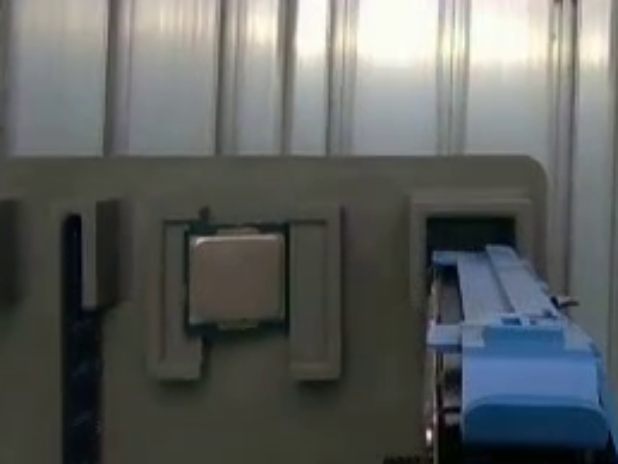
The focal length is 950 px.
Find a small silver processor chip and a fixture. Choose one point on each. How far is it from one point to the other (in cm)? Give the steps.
Small silver processor chip: pixel (235, 276), depth ~ 32.2 cm
Fixture: pixel (22, 391), depth ~ 32.9 cm
Difference across the image ~ 8.7 cm
Depth difference = 32.9 - 32.2 = 0.7 cm
Total distance = sqrt(difference across the image**2 + depth difference**2) = sqrt(8.7**2 + 0.7**2) = 8.7 cm
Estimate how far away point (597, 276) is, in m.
0.342
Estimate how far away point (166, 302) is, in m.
0.323
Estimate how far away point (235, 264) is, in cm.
32.2
